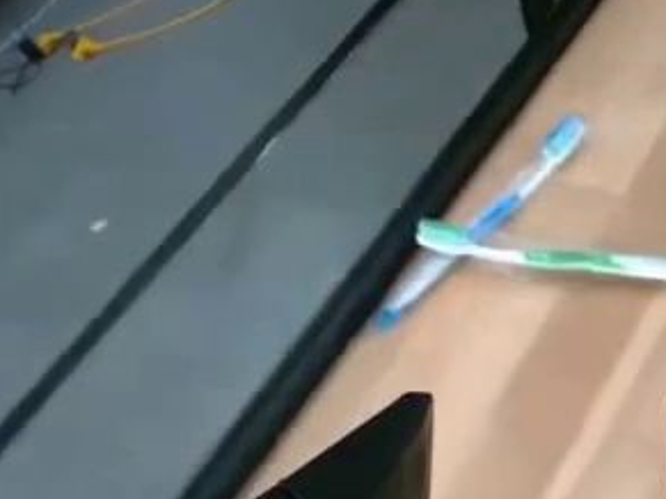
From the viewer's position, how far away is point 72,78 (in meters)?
2.75

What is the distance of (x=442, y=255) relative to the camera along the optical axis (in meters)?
0.44

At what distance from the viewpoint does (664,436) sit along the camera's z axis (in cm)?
32.6

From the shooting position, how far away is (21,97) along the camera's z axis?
2.79m

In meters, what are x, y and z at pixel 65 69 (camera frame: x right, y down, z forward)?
(-0.890, -0.610, 2.804)

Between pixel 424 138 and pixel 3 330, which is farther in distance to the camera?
pixel 3 330

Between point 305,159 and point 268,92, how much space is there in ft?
1.17

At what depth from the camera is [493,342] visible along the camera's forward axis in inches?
15.71

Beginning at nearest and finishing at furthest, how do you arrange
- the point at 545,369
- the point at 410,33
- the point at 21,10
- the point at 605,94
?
1. the point at 545,369
2. the point at 605,94
3. the point at 410,33
4. the point at 21,10

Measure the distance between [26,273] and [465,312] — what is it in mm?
1931

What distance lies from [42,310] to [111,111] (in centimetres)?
76.7

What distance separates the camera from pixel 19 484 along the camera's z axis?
1.68m

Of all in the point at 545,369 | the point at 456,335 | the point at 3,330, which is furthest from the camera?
the point at 3,330

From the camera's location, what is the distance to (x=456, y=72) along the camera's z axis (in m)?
1.99

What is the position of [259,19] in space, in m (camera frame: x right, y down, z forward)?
(-0.220, -0.747, 2.555)

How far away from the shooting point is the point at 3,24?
323.4 centimetres

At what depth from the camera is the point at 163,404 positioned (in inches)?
65.06

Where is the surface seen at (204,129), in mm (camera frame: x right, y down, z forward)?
(-350, -341, 2261)

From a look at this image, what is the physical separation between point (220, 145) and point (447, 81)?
657 millimetres

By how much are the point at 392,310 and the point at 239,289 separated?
4.515 feet

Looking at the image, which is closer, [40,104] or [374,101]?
[374,101]

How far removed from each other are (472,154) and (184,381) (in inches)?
51.25
